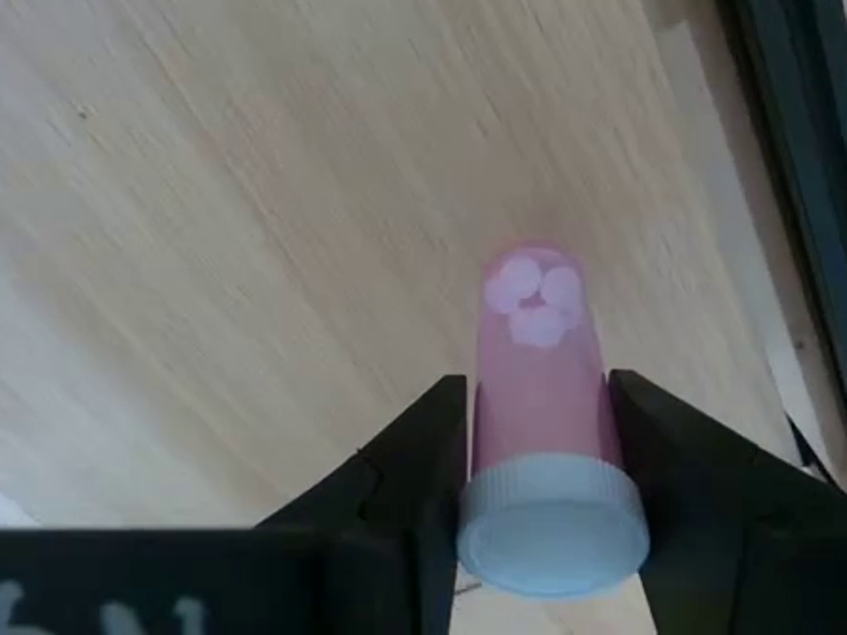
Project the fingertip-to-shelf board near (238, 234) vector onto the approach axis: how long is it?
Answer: 0.030 m
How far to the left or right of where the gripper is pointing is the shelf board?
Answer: 0.060 m to the left
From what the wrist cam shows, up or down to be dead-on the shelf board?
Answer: Up
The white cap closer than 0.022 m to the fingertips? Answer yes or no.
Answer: No
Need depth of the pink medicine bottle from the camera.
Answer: 0.094 m
